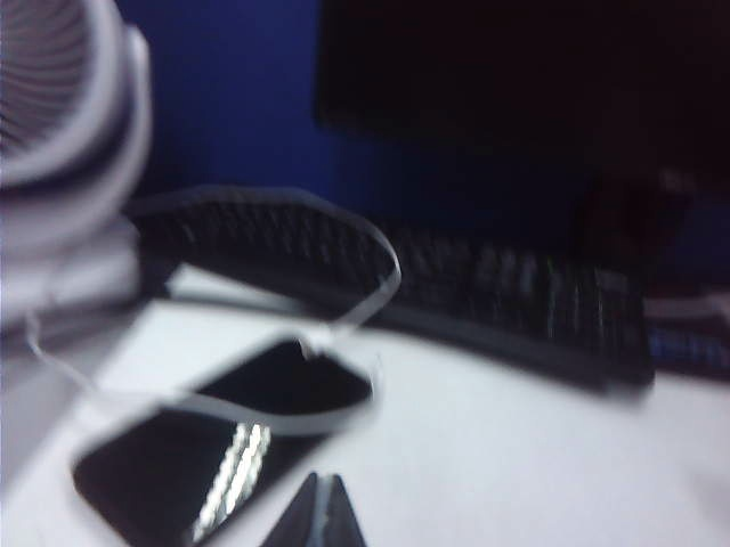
How far is the black phone laterally from where the fingertips are in millimetres?
About 94 mm to the left.
How far is the keyboard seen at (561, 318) laterally from where the fingertips are in millimetres?
About 159 mm to the right.
How far is the white fan laterally from where the fingertips are in millimetres?
About 228 mm to the left.
